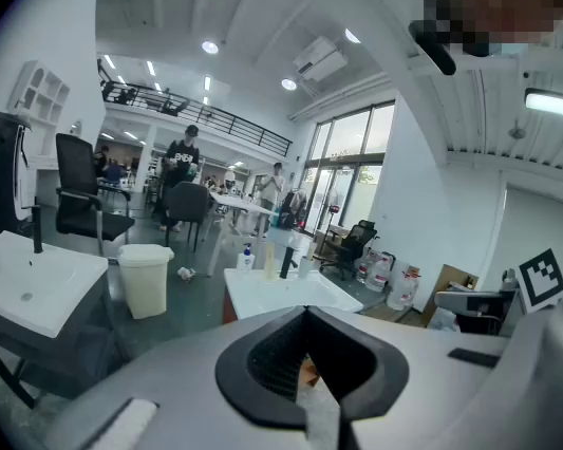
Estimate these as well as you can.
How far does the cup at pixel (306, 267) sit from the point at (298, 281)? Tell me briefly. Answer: 0.09 meters or so.
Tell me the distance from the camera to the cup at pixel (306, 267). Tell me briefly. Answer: Close to 0.88 meters.
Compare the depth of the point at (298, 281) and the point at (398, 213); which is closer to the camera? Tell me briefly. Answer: Closer: the point at (298, 281)
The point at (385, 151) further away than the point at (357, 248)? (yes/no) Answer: yes
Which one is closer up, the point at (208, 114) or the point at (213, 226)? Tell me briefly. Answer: The point at (213, 226) is the nearer one.
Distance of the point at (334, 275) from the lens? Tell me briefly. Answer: Depth: 2.31 meters.
